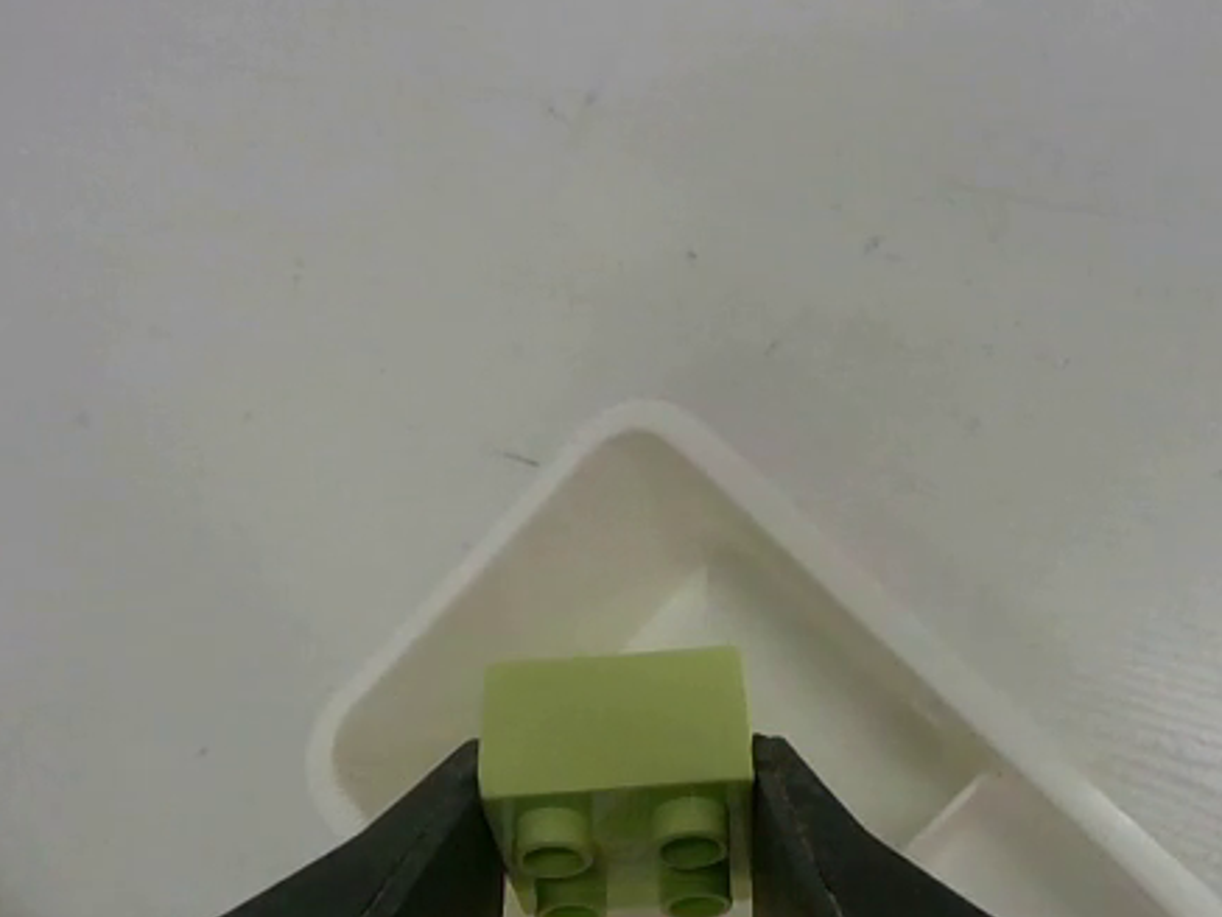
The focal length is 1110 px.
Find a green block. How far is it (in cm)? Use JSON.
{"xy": [616, 759], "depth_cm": 13.2}
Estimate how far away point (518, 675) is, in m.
0.139
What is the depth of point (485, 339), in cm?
28.6
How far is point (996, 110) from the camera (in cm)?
25.2
